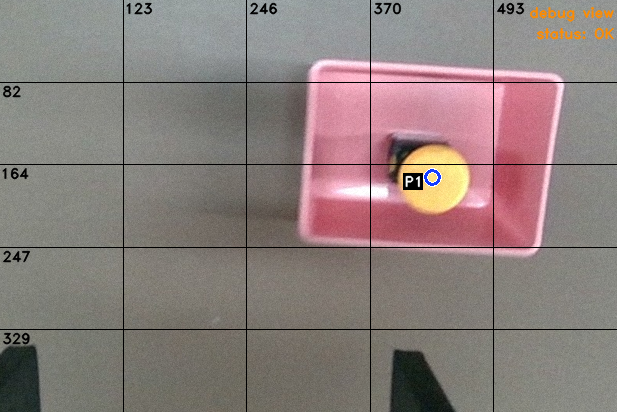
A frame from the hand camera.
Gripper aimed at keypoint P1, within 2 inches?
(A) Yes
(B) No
(B)
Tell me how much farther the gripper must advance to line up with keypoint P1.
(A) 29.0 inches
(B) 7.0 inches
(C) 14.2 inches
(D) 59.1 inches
(B)
